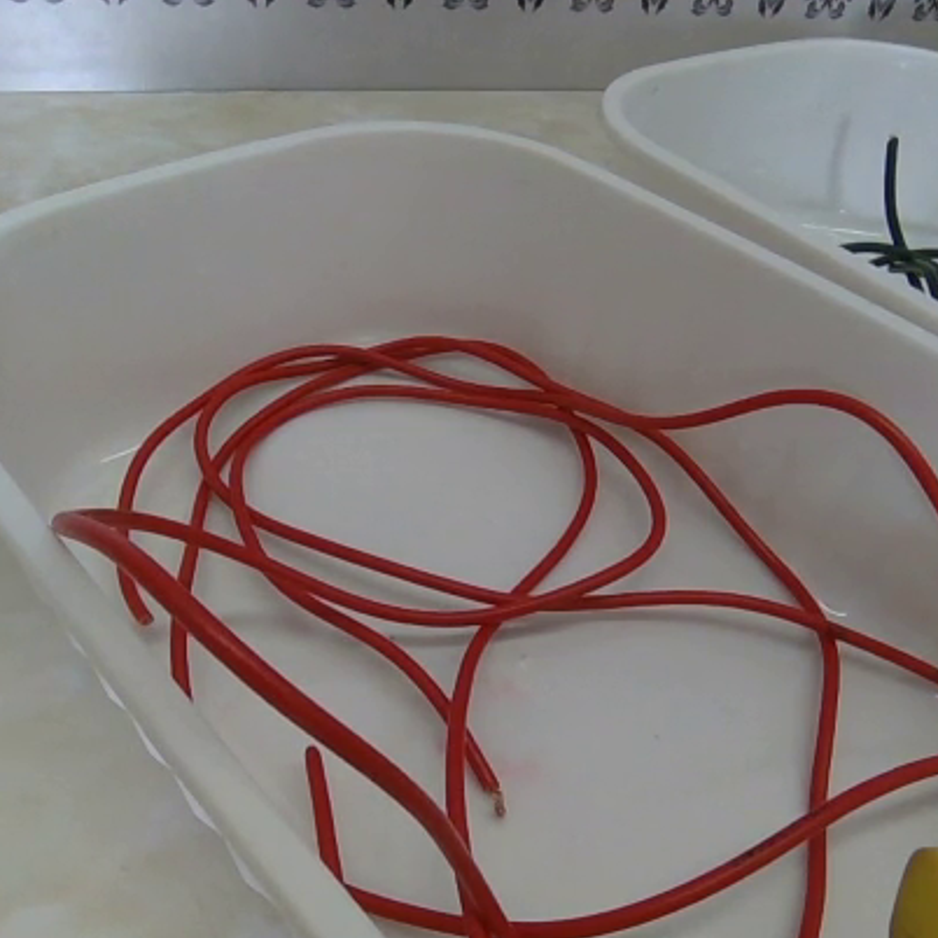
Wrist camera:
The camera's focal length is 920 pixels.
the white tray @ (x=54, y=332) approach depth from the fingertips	0.125 m
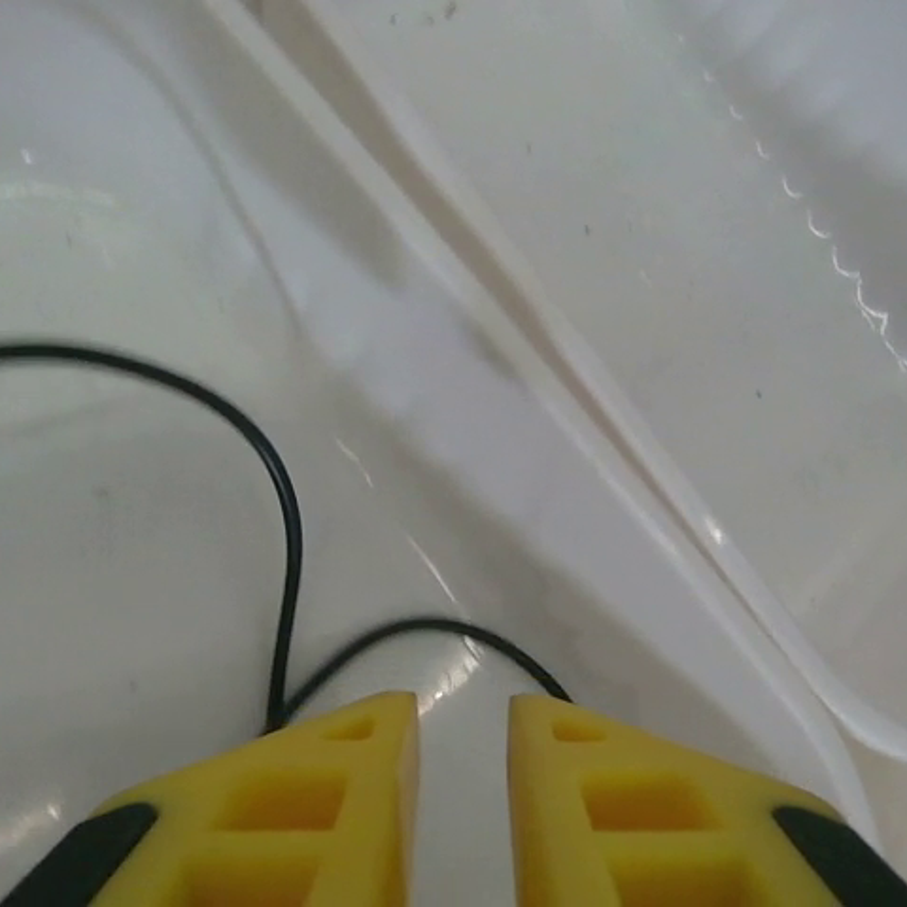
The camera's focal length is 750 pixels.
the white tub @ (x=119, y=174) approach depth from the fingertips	0.100 m
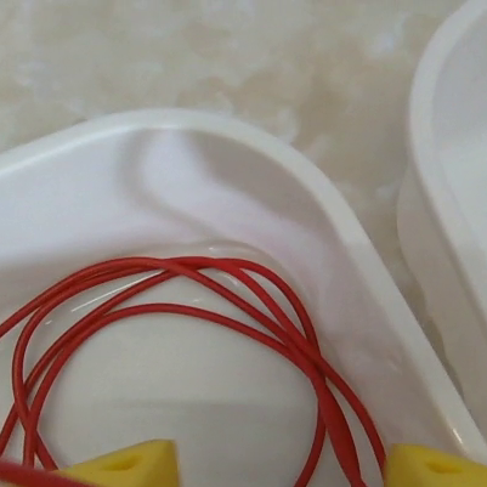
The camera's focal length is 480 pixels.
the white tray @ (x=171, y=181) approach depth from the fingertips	0.058 m
